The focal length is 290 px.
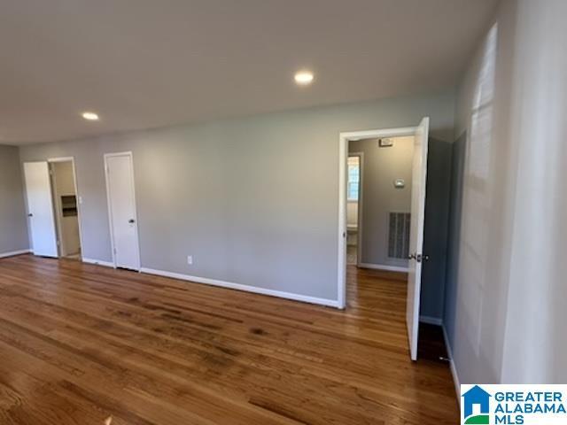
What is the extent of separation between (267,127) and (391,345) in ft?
8.99

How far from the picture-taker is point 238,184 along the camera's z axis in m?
3.85

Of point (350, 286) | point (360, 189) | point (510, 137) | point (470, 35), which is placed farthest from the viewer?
point (360, 189)

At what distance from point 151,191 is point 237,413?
3636 millimetres

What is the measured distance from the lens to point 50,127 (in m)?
4.23

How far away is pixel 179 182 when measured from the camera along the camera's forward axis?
4289 mm

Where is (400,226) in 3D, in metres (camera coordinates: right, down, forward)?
(1.95, 0.23, 4.75)

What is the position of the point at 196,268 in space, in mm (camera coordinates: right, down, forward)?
(-1329, 857, 4359)

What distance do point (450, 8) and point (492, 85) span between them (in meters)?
0.46

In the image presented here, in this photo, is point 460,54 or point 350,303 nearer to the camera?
point 460,54

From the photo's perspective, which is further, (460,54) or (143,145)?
(143,145)

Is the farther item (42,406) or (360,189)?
(360,189)

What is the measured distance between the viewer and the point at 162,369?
2309 mm

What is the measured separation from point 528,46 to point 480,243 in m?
1.01

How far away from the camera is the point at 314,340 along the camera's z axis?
2.72m

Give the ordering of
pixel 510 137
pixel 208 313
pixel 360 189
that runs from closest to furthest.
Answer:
1. pixel 510 137
2. pixel 208 313
3. pixel 360 189

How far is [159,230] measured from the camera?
4602 mm

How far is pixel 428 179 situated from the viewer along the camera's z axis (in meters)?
2.93

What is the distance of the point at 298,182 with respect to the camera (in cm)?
349

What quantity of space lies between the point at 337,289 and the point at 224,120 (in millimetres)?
2614

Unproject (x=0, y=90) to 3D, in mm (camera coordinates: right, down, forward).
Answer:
(-2603, -1120, 2633)

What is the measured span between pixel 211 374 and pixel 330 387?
92 cm

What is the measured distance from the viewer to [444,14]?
1526 millimetres
